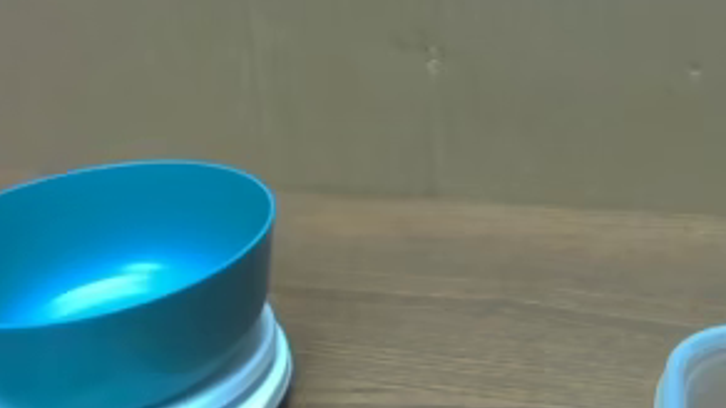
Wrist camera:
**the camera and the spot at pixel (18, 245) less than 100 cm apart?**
yes

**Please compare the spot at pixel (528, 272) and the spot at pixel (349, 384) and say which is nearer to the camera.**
spot at pixel (349, 384)

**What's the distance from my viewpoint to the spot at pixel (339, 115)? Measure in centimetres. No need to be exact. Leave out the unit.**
65

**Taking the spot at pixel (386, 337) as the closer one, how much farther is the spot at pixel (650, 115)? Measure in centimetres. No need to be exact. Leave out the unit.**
9

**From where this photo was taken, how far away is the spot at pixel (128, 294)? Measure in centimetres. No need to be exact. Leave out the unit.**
45

